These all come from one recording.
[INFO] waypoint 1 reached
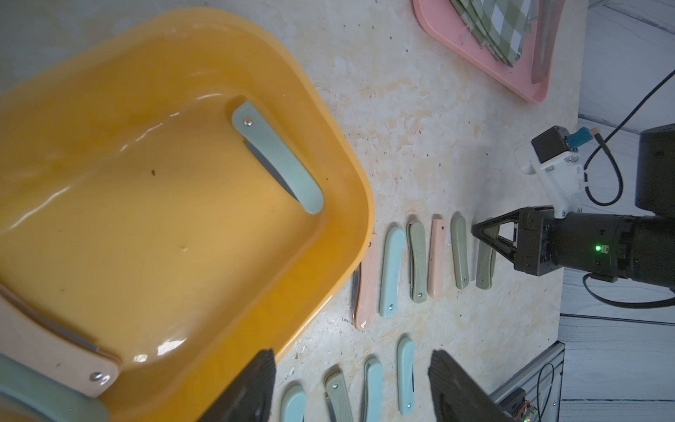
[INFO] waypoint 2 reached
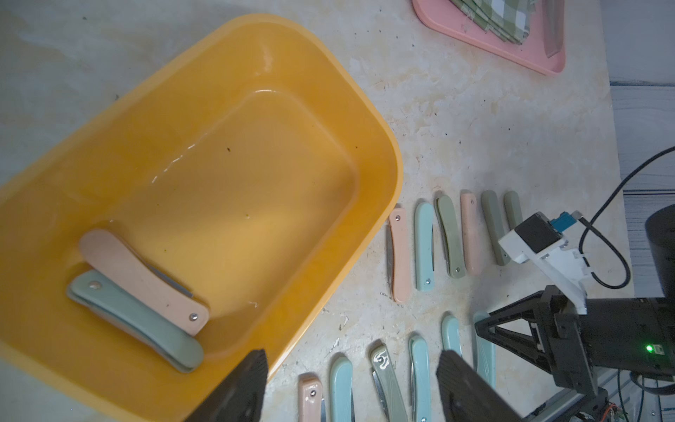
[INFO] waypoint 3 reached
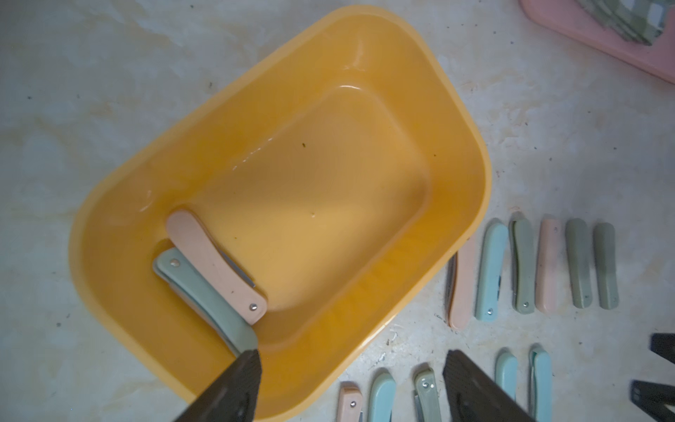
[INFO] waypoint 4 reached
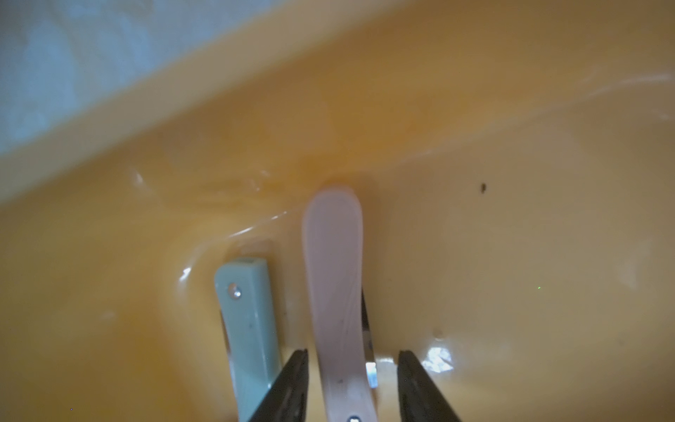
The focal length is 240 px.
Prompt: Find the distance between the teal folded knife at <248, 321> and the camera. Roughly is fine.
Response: Around 4 inches

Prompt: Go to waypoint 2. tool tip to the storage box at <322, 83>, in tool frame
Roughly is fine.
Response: Left 1 inch; up 4 inches; forward 6 inches

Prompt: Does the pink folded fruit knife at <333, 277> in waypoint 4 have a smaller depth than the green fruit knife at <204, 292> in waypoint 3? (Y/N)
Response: Y

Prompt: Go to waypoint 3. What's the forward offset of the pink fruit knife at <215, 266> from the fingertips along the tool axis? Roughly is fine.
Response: Around 3 inches

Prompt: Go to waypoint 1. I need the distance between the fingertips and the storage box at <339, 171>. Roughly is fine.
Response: Around 5 inches

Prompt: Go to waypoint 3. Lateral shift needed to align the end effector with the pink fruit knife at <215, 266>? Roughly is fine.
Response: Left 4 inches

